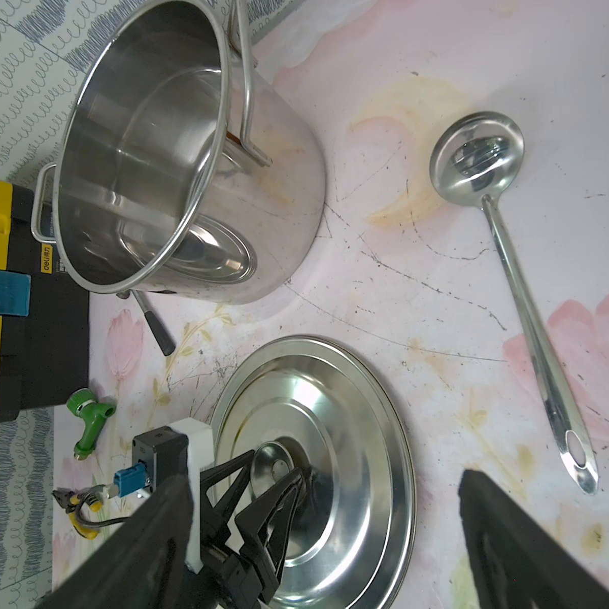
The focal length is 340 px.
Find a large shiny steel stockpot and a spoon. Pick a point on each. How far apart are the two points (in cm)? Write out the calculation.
Large shiny steel stockpot: pixel (185, 221), depth ≈ 25.4 cm
Spoon: pixel (476, 157), depth ≈ 27.8 cm
Gap across the image ≈ 23.3 cm
Depth gap = 27.8 - 25.4 = 2.4 cm
Total distance = √(gap across the image² + depth gap²) = √(23.3² + 2.4²) = 23.4 cm
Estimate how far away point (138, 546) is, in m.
0.071
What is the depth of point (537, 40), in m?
0.303
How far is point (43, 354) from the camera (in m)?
0.555
